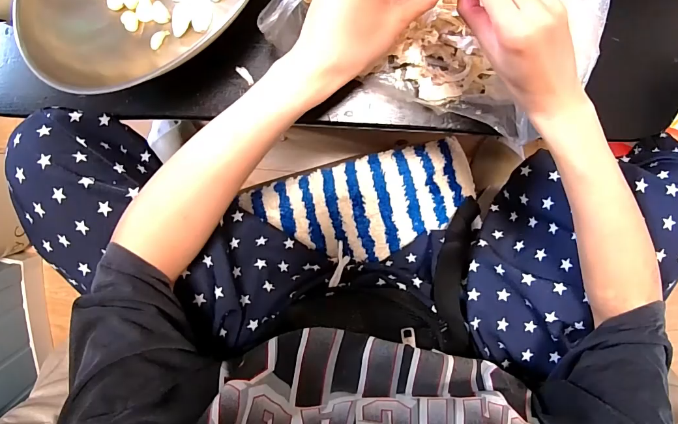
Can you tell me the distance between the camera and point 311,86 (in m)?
0.243

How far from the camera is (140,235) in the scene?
0.871ft

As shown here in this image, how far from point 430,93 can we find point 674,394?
1001 millimetres

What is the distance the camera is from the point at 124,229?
0.274 metres

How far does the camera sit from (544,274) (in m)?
0.349

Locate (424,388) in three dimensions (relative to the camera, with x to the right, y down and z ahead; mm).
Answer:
(66, 140, 291)

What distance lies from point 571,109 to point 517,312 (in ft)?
0.721

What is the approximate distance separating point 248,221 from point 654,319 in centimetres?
39.2

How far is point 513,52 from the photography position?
0.687 ft

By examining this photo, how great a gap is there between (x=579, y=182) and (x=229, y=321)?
33.3 cm

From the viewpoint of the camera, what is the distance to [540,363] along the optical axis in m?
0.358

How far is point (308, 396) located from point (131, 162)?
26.3 cm

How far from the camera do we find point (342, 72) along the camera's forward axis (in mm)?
245

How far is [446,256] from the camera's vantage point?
45.3 centimetres

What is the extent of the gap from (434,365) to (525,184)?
21.3 centimetres

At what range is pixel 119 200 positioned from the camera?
0.309 meters

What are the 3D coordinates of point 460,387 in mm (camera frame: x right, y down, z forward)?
(98, 143, 295)

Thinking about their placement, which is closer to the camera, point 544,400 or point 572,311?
point 544,400

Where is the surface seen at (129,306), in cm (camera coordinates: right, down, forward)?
(-14.5, 6.3, 24.3)
